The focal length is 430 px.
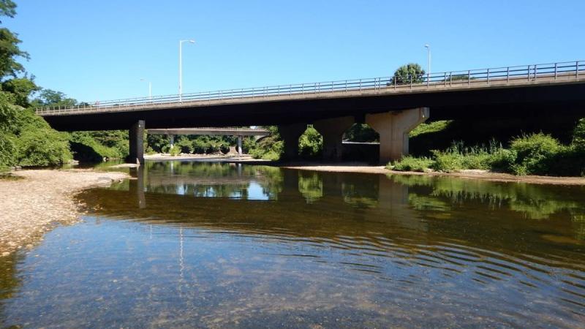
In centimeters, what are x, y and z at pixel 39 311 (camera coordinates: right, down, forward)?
(-402, 235, 692)

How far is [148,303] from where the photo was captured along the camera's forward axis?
7320 millimetres

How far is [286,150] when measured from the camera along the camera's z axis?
71750mm

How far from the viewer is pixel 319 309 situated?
712 cm

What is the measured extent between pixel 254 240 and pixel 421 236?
4969 mm

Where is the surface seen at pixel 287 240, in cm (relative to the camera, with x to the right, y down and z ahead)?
(-14, 216, 1238)

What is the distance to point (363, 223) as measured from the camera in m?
15.1

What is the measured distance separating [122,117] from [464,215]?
55246 mm

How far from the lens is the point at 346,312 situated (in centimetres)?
699

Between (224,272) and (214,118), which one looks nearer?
(224,272)

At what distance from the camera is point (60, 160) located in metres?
53.7

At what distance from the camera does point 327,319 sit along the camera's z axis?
6.73 meters

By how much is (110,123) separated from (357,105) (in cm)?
4169

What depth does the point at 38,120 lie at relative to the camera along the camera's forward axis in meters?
56.4

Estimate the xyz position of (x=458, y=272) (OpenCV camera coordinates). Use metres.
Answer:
(3.56, 2.31, 9.30)

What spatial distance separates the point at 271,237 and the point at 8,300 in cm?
674

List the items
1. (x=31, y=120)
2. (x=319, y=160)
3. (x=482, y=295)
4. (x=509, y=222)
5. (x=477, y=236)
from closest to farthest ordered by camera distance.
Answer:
1. (x=482, y=295)
2. (x=477, y=236)
3. (x=509, y=222)
4. (x=31, y=120)
5. (x=319, y=160)

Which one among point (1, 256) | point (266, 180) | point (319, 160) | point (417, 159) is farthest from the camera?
point (319, 160)

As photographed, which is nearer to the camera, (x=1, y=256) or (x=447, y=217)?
(x=1, y=256)

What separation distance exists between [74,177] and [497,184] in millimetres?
32093

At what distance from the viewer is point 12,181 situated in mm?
27812

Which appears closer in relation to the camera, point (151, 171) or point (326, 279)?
point (326, 279)

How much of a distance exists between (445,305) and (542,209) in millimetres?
14036
